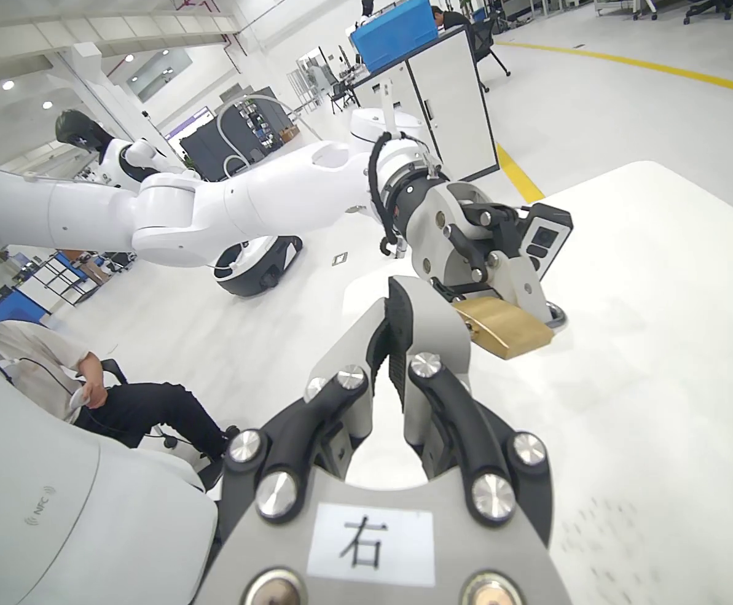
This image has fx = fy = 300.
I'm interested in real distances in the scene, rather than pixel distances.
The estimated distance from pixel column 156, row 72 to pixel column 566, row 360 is 7.59 m.
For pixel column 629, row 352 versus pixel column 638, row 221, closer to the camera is pixel column 629, row 352.
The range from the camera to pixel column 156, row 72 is 5.02 m.
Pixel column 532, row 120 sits 2.49 m from the camera.
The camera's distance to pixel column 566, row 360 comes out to 0.31 m.
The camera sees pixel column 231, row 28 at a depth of 5.20 m.
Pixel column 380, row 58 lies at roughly 1.75 m from the camera.
